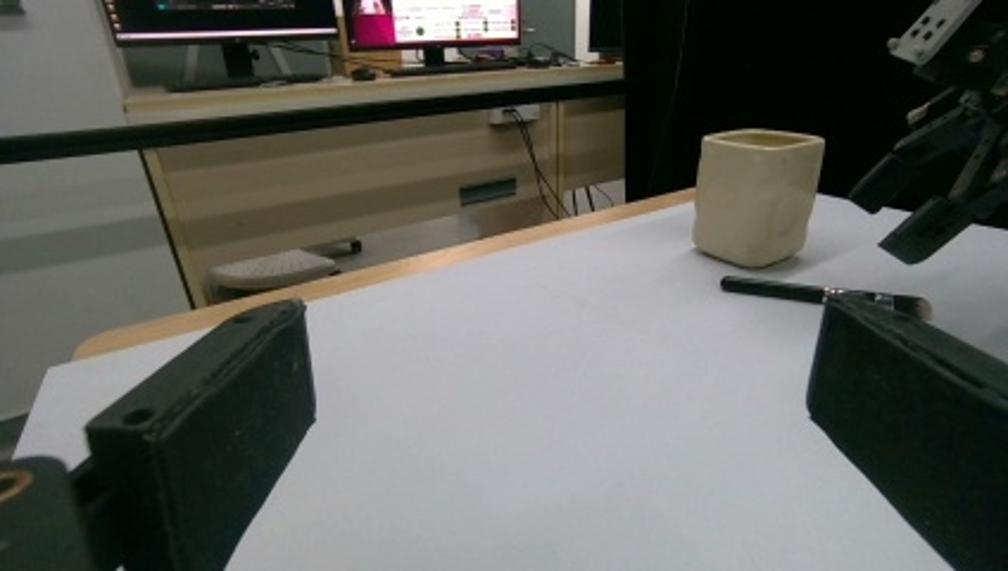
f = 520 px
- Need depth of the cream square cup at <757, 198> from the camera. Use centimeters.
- The depth is 42.7 centimeters.
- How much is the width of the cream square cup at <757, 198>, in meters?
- Around 0.094 meters, I'd say.
